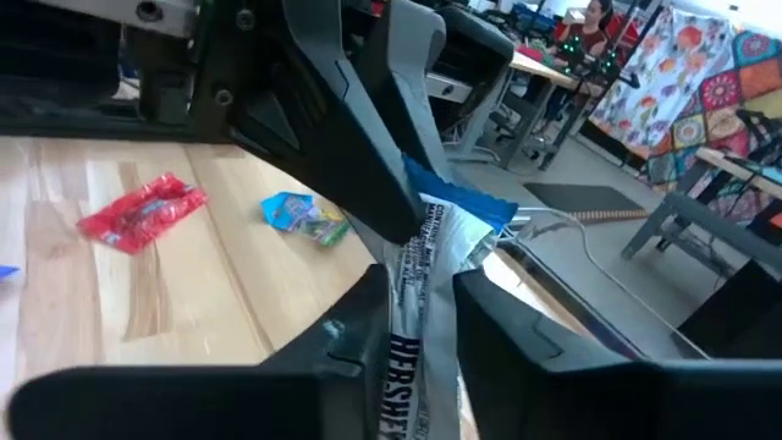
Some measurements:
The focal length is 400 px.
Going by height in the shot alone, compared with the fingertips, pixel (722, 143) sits higher.
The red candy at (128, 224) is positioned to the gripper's left.
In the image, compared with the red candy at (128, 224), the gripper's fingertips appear lower.
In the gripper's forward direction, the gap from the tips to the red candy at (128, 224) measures 9 in.
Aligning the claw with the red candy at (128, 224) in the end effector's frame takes 10 in to the left and 3 in down.
